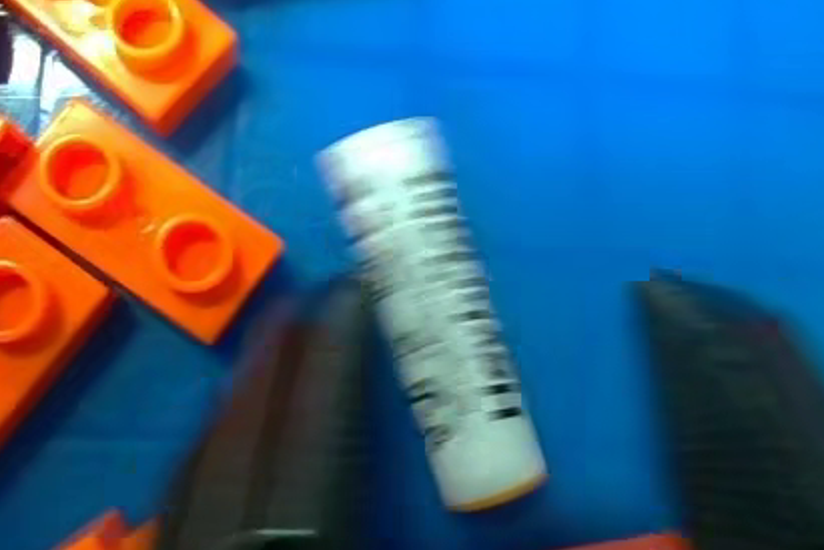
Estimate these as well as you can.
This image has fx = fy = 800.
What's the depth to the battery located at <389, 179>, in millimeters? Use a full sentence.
The range from the camera to the battery located at <389, 179> is 102 mm.
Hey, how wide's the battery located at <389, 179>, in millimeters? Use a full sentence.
The estimated width of the battery located at <389, 179> is 14 mm.
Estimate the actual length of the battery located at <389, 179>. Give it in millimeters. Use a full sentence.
Based on the photo, the length of the battery located at <389, 179> is estimated at 50 mm.
